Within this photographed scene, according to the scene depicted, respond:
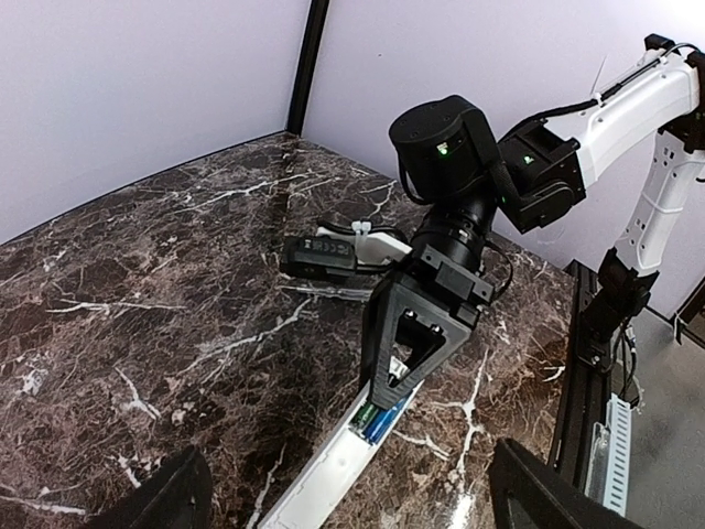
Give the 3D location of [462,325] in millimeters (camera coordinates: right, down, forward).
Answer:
(80, 40, 244)

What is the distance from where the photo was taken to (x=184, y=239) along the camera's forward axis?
47.7cm

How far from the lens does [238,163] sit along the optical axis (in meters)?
0.671

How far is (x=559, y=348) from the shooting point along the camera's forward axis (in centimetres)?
47.4

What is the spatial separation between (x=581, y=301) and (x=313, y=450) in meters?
0.520

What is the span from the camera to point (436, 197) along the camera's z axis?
27.6 centimetres

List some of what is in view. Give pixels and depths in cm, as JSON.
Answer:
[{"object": "batteries", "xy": [373, 421], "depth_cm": 23.2}]

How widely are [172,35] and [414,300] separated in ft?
1.866

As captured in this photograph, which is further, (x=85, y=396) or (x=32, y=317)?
(x=32, y=317)

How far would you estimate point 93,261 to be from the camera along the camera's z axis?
40.5cm

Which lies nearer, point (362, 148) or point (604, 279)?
point (604, 279)

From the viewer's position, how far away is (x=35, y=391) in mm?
262

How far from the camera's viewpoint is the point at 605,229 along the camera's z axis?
63.9cm

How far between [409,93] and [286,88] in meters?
0.290

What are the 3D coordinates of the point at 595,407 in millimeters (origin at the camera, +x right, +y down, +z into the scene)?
(332, 186, 398)

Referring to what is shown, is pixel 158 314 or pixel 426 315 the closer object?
pixel 426 315

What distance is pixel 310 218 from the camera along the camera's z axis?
580mm

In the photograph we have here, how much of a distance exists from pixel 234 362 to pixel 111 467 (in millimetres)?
159
